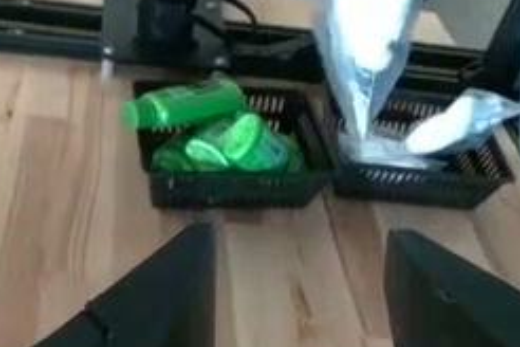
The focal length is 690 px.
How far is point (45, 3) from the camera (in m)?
0.693
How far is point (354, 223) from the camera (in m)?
0.572
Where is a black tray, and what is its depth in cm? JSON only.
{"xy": [182, 189], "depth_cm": 52.4}
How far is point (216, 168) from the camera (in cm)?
51.4
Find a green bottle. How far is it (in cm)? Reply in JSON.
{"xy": [182, 104], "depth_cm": 52.4}
